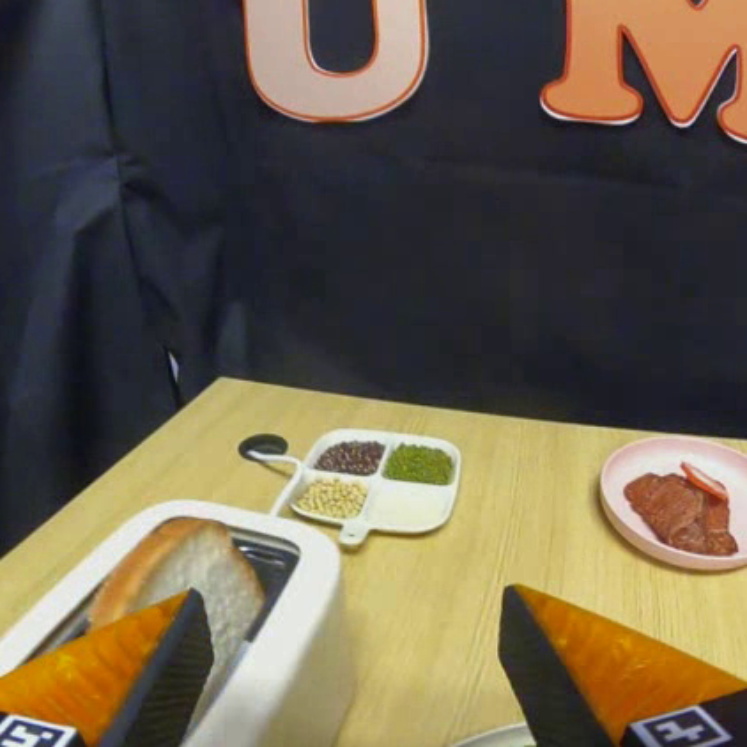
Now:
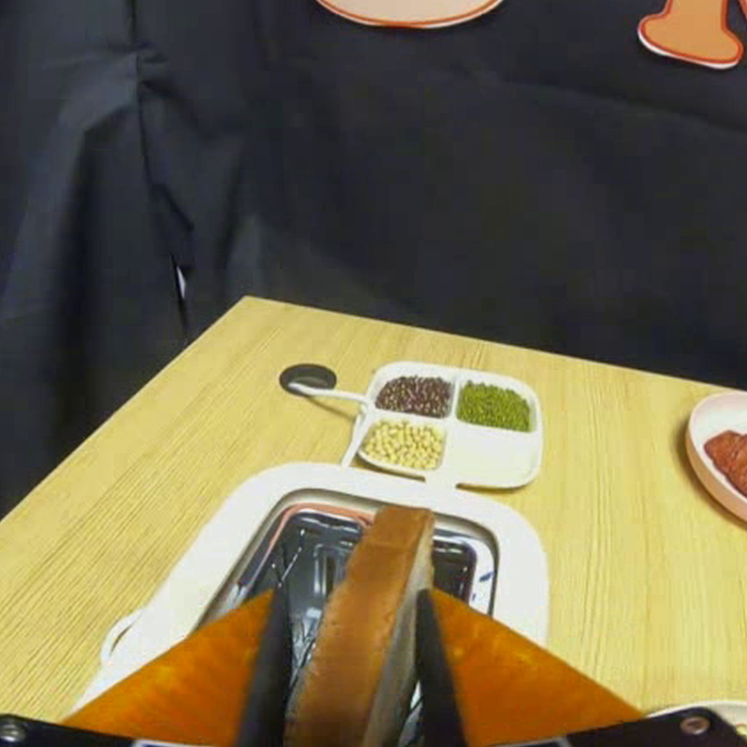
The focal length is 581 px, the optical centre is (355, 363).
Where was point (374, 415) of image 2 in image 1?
[309, 475]
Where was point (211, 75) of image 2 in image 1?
[184, 175]
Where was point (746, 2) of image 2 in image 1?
[640, 51]
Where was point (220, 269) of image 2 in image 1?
[208, 354]
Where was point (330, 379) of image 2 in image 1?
[282, 446]
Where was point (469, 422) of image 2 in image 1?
[392, 478]
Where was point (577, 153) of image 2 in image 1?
[502, 225]
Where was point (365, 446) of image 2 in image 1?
[297, 500]
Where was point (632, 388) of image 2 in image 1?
[561, 441]
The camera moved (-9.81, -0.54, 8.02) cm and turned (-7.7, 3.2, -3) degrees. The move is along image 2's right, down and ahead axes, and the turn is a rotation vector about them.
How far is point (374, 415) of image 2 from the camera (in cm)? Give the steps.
Match in image 1: (309, 475)
Lens distortion: too large to triangulate
Estimated depth ≈ 48.7 cm
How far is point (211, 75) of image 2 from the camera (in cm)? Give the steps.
Match in image 1: (184, 175)
Lens distortion: too large to triangulate
Estimated depth ≈ 73.2 cm
